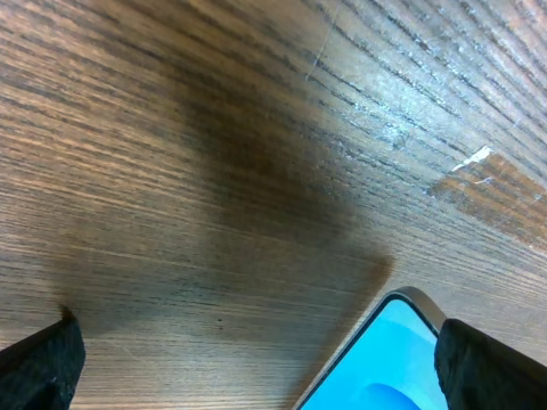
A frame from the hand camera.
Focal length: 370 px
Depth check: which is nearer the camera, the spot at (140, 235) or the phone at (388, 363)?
The spot at (140, 235)

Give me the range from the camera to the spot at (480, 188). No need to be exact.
About 0.10 m

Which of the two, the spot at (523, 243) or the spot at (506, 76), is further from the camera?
The spot at (523, 243)

